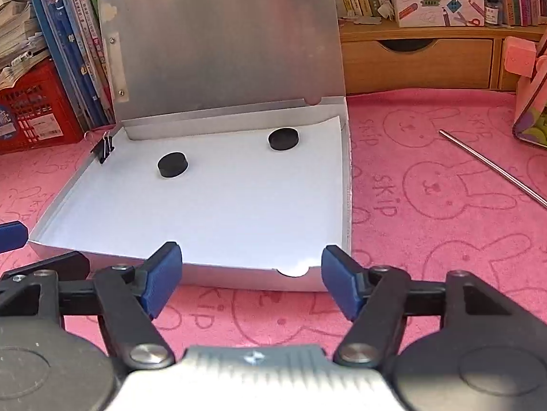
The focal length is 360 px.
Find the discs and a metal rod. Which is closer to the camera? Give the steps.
Discs: pixel (173, 164), depth ≈ 38.9 cm
Metal rod: pixel (528, 190), depth ≈ 25.4 cm
Depths: 25.4 < 38.9
Closer: metal rod
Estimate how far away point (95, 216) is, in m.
0.354
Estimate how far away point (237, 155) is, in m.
0.394
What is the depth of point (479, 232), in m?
0.244
